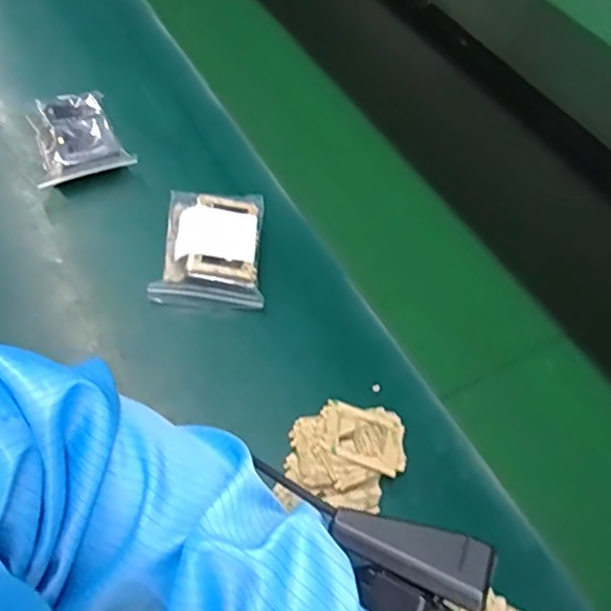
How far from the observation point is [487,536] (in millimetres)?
427

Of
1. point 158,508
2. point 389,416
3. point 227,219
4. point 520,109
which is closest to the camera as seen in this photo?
point 158,508

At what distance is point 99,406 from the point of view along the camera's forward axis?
310 mm

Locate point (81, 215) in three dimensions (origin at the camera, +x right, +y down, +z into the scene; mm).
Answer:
(-205, -82, 522)

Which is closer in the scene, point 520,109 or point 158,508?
point 158,508

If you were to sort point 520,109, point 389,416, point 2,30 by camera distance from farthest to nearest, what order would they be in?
point 520,109 → point 2,30 → point 389,416

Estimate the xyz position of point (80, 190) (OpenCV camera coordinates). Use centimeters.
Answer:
(-21.0, -10.7, 53.1)

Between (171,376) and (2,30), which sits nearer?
(171,376)

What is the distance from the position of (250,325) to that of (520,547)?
0.23 metres

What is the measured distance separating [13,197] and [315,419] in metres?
0.33

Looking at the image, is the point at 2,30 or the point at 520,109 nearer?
the point at 2,30

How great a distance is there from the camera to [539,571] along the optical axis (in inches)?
16.27

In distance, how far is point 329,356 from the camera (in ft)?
1.57

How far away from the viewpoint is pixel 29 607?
25.5cm

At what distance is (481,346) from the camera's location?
2.659 ft

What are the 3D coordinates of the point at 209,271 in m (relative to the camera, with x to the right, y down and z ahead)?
(-0.076, -0.027, 0.467)

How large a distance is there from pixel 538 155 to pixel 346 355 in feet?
1.43

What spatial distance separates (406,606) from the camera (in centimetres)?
27.7

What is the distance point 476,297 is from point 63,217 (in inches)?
20.85

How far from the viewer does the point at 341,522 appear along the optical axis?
295 mm

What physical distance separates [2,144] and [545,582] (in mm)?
553

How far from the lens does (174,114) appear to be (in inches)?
23.37

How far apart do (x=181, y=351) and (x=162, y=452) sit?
0.15 meters
